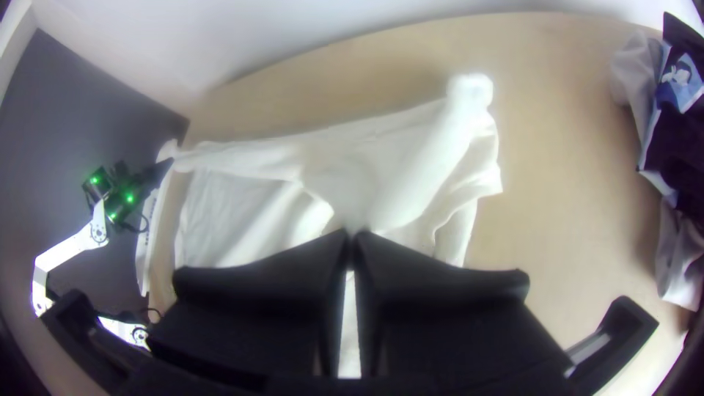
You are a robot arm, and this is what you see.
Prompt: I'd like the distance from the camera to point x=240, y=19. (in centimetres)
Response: 50.6

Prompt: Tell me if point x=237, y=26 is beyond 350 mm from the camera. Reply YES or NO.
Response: YES

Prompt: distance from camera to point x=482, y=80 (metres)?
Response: 0.208

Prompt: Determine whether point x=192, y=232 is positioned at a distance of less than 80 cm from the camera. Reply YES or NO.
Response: YES

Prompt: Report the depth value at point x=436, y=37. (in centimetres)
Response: 28.5

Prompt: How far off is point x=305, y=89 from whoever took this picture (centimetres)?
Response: 38.7

